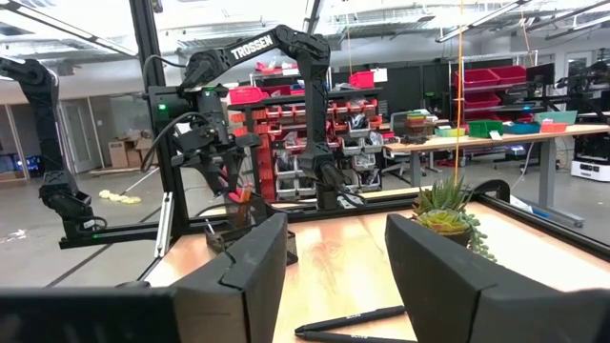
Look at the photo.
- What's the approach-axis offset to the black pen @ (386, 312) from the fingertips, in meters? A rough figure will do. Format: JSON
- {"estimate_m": 0.20}
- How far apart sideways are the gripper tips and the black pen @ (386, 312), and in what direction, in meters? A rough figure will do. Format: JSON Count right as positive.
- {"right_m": 0.09}
